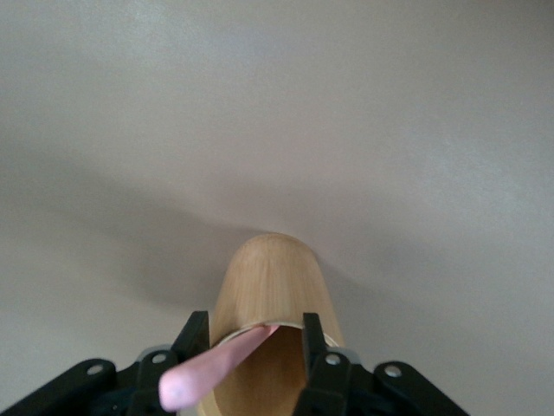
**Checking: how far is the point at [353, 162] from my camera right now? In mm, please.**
Approx. 265 mm.

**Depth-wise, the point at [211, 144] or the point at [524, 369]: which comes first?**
The point at [211, 144].

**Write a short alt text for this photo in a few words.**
Gripper at a wood-grain cup and pink stick

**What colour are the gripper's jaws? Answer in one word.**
Black

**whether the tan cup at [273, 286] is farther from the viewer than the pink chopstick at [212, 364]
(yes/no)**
Yes.

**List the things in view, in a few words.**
wood-grain cup, pink stick-like object, black gripper jaws, pale surface

